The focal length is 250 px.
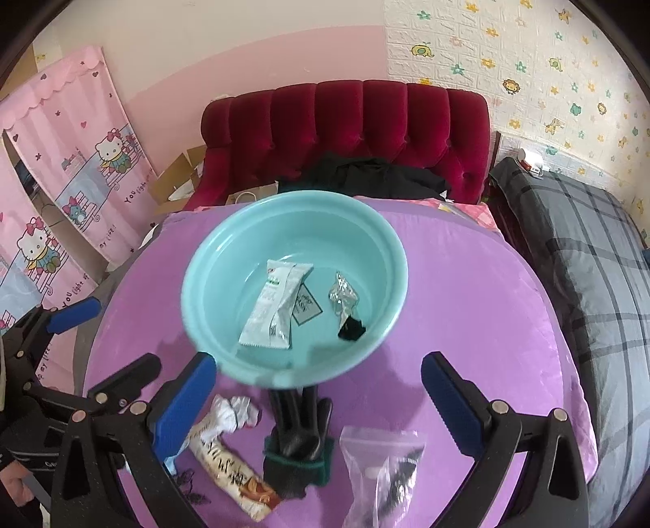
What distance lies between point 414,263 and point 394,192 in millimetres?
502

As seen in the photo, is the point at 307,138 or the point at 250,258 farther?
the point at 307,138

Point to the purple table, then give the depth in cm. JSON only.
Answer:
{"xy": [467, 305], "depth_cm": 31.0}

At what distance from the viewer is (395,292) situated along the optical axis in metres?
0.244

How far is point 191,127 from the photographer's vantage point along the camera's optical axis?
3.326 feet

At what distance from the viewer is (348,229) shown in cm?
34.3

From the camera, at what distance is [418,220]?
41.6 centimetres

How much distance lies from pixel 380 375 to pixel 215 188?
983mm

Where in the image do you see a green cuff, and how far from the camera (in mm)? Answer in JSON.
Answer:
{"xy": [319, 472], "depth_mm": 210}

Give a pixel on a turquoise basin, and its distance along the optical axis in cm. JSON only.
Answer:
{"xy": [228, 244], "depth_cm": 34.6}

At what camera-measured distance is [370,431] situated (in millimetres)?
246

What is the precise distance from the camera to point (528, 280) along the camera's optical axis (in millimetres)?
305

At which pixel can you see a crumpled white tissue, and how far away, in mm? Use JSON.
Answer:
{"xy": [232, 412], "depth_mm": 252}

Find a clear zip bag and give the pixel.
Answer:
(382, 467)

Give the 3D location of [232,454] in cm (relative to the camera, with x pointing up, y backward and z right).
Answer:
(-20.8, -23.5, -10.7)

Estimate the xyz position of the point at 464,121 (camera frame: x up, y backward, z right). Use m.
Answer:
(0.627, -0.707, 0.564)

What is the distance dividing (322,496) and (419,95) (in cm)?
115.0

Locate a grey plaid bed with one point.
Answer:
[589, 252]

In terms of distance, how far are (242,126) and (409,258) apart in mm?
923

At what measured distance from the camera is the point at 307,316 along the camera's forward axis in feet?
1.124

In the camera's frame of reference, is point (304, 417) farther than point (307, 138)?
No

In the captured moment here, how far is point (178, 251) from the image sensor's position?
44.9 cm

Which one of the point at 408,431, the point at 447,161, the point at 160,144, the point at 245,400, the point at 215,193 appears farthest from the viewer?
the point at 160,144
